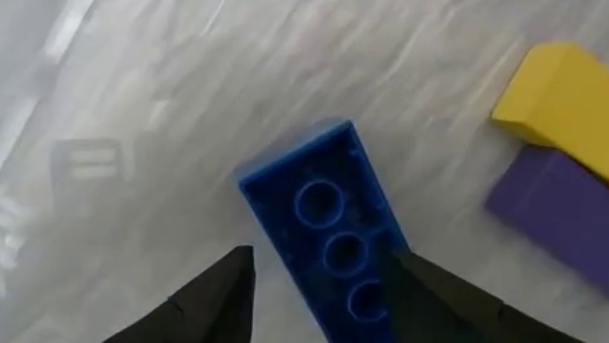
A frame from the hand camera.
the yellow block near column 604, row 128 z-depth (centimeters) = 13.4
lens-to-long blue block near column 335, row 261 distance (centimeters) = 11.9
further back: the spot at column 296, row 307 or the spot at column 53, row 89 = spot at column 296, row 307
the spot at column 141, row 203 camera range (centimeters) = 12.3
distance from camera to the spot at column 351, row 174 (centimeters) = 11.9
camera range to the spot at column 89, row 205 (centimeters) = 11.9
